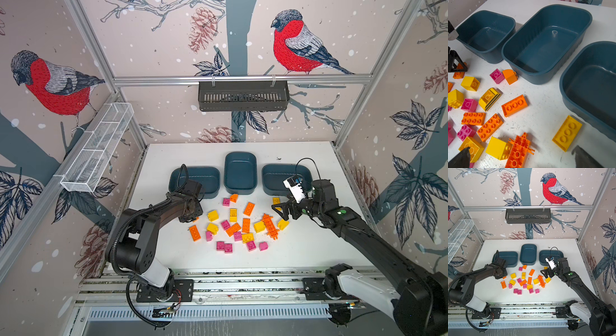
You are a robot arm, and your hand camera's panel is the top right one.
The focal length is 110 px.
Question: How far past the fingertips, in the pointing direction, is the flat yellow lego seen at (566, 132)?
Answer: About 9.9 cm.

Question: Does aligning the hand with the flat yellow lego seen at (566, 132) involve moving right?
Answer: yes

